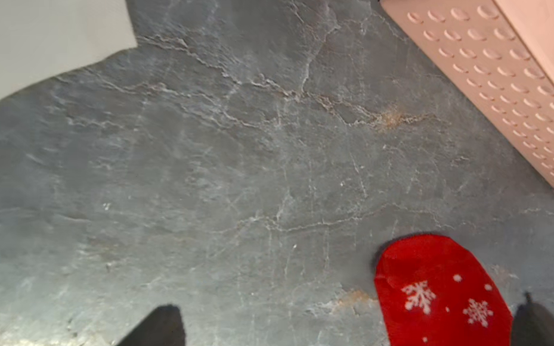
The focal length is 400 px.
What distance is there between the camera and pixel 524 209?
304 mm

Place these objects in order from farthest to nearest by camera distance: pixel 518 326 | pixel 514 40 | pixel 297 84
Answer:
pixel 297 84
pixel 514 40
pixel 518 326

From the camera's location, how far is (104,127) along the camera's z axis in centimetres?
17.2

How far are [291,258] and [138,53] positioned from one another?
0.120 metres

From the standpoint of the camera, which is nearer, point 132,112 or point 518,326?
point 518,326

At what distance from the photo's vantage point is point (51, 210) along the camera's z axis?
171mm

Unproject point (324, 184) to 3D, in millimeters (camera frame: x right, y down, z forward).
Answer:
(27, 5, 221)

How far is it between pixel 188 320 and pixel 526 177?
262 millimetres

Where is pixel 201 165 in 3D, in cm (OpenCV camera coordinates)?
(-3.3, -0.5, 19.1)

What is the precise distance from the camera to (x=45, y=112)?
16.3 centimetres

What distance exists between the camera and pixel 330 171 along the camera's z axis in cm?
22.0

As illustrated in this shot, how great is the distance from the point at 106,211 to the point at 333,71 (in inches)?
4.73

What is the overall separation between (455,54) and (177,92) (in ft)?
0.480

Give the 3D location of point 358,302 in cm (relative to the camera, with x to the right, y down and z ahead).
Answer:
(4.9, 6.9, 24.6)

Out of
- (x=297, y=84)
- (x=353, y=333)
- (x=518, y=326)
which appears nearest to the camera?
(x=518, y=326)

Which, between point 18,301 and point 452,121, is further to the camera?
point 452,121

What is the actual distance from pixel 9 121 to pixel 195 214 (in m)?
0.077

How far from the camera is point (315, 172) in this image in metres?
0.217

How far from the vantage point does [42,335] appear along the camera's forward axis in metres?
0.180

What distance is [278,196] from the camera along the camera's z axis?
210 millimetres

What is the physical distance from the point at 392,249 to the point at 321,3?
14.4cm

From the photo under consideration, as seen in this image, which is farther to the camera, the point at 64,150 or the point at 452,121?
the point at 452,121

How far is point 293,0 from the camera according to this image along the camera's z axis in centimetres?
19.1
